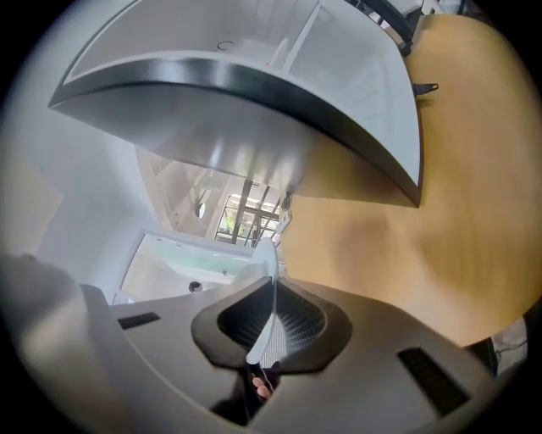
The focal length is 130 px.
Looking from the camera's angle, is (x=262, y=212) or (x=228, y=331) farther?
(x=262, y=212)

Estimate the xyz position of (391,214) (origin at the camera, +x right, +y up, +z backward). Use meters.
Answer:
(0.200, 0.002, -0.172)

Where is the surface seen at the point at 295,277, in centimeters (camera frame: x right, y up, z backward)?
(7.3, -21.0, -40.6)

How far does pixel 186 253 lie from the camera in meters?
1.771

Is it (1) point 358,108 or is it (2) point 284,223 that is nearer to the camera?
(1) point 358,108

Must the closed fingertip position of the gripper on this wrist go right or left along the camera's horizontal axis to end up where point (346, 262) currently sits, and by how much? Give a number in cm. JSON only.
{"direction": "right", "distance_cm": 16.1}

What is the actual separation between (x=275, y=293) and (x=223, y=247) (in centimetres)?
186.8

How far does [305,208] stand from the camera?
452mm

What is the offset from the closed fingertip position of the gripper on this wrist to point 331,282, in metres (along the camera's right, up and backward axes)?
(0.141, -0.102, -0.155)

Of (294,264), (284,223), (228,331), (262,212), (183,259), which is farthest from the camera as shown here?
(183,259)

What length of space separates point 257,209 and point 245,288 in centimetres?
143.7

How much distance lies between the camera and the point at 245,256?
6.031 ft

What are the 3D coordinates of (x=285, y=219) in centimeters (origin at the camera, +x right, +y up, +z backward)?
(5.3, -1.8, -55.3)

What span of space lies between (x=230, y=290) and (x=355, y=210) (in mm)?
274

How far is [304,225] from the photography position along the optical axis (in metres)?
0.435

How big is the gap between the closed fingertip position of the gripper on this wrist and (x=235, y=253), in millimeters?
1857

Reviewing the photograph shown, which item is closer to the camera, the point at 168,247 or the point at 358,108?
the point at 358,108

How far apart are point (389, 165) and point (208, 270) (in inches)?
111.35

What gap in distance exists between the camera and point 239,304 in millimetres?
67

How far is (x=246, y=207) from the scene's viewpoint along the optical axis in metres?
1.470

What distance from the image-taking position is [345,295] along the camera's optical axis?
0.224 ft

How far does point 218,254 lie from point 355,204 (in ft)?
6.338

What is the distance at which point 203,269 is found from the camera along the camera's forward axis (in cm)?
224.1

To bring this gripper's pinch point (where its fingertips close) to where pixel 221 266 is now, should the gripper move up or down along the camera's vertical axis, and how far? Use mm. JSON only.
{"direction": "down", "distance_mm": 854}

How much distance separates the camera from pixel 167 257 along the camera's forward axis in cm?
186.7

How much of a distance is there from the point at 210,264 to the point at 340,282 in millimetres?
2327

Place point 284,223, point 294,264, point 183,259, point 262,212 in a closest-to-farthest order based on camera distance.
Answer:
point 294,264
point 284,223
point 262,212
point 183,259
